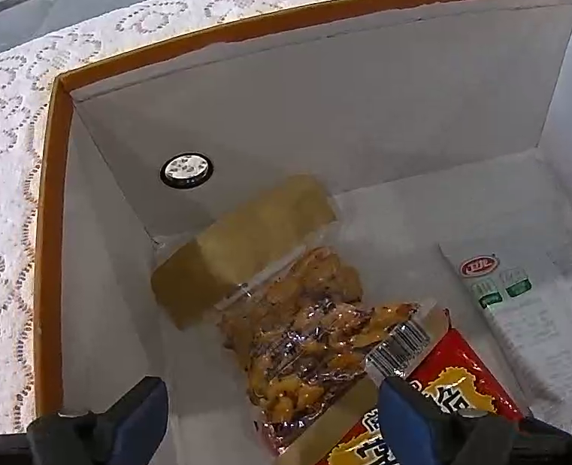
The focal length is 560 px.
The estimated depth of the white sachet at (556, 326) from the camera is 209 mm.
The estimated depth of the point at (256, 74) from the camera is 199 mm.
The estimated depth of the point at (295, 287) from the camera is 224 mm.
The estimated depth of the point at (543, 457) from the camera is 86 mm.
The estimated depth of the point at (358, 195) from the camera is 267 mm.
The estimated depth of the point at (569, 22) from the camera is 196 mm.
